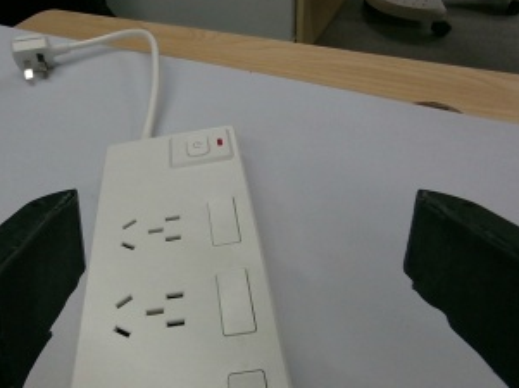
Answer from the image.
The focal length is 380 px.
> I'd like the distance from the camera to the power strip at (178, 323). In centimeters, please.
15.7 cm.
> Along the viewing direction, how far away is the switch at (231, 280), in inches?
6.6 in.
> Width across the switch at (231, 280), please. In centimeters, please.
1.3 cm.
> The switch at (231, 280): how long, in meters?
0.027 m.
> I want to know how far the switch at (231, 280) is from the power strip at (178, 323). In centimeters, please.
2.9 cm.
